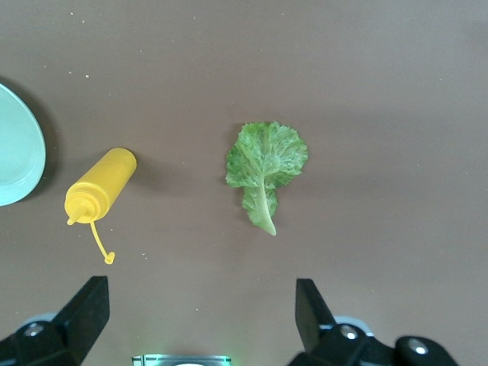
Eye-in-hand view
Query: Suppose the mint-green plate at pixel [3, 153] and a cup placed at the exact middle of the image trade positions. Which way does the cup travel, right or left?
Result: left
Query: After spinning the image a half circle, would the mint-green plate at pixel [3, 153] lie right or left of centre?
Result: right
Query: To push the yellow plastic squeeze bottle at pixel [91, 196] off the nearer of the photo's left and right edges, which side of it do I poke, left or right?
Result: right
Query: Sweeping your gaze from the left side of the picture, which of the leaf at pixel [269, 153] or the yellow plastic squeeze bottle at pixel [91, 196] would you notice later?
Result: the leaf
